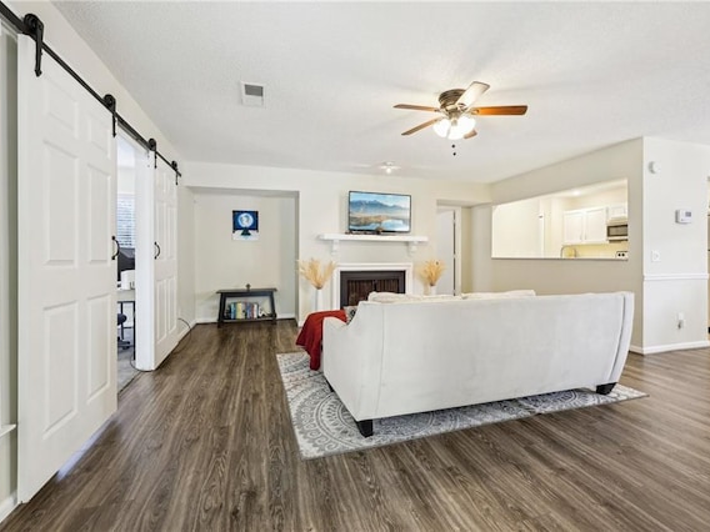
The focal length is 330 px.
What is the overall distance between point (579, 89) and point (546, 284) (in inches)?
128

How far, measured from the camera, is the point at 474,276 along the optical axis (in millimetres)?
7022

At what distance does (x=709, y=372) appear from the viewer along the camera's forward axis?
10.5ft

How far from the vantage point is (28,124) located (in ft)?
4.98

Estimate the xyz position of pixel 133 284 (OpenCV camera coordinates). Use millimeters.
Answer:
(-2526, 206, 3829)

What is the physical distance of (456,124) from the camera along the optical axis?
274 centimetres

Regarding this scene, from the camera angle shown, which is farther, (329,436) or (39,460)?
(329,436)

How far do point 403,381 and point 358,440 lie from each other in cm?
46

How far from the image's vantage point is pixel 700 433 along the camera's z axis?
6.83 feet

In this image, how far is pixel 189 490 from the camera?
162 centimetres

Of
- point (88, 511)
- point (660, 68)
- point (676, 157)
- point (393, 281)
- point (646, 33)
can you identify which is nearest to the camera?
point (88, 511)

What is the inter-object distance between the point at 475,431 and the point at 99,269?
2.65 m

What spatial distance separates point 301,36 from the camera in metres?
2.10

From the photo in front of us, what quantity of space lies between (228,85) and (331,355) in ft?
7.67

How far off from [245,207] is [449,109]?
4270mm

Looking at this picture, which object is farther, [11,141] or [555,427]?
[555,427]

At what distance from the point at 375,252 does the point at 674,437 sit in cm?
434

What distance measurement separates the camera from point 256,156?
15.5ft

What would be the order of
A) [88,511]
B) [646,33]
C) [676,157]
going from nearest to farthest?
[88,511]
[646,33]
[676,157]

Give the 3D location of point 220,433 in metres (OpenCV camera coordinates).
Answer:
(-0.86, 1.07, 2.13)

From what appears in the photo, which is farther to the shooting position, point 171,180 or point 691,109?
point 171,180

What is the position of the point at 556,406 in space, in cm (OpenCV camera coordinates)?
(154, 107, 250)

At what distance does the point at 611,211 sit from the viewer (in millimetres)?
5856
